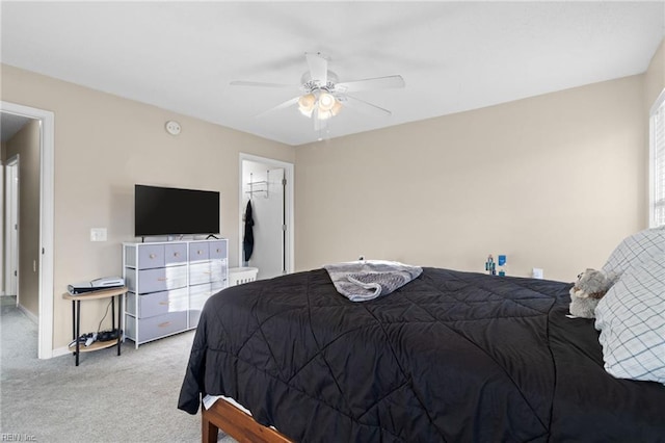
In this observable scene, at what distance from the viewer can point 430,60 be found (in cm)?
247

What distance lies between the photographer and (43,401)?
2.07 metres

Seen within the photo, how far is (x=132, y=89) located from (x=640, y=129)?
15.2 feet

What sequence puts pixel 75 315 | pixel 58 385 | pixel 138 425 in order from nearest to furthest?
pixel 138 425
pixel 58 385
pixel 75 315

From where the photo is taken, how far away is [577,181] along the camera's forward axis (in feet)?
9.70

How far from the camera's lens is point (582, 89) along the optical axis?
9.58ft

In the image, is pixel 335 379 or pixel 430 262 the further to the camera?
pixel 430 262

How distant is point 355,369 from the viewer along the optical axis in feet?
3.66

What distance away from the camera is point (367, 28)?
2.06m

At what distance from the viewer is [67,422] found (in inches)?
73.5

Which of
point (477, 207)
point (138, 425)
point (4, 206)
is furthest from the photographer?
point (4, 206)

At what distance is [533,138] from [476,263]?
142 cm

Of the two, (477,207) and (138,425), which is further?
(477,207)

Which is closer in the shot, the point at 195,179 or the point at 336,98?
the point at 336,98

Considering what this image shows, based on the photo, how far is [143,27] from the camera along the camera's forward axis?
206 centimetres

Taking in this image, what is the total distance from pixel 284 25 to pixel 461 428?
2.30 m

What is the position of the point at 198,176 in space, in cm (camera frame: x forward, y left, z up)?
(388, 167, 56)

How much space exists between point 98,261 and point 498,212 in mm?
4149

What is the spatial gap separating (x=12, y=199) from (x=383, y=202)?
5526 mm

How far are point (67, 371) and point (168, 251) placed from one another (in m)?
1.24

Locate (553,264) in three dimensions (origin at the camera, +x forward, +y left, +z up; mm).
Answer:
(3082, -2191, -428)

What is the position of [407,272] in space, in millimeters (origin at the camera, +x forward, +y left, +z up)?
(2010, -487, -333)

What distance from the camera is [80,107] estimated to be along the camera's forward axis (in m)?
2.94
